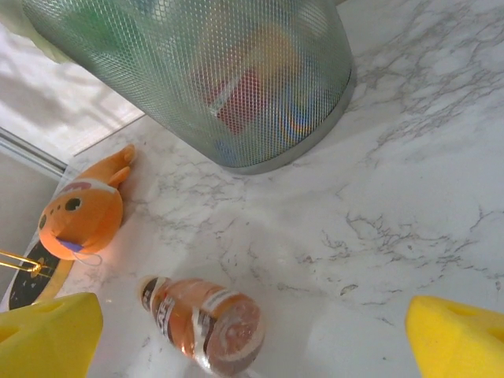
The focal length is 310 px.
What's the left-right and up-down distance between where the gripper is pointing and the amber-brown plastic bottle at pixel x=210, y=322? 30 millimeters to the left; 99 millimeters down.
so is the orange plush toy at pixel x=81, y=220 left of the tool tip or what
(Y/N) Y.
If the gripper moves 400 millimeters in the direction it points, is it still short of the orange plush toy at pixel x=81, y=220, or not? (Y/N) N.
If we only count the gripper's forward direction, how far is the amber-brown plastic bottle at pixel x=210, y=322 from the fingertips? About 86 millimeters.
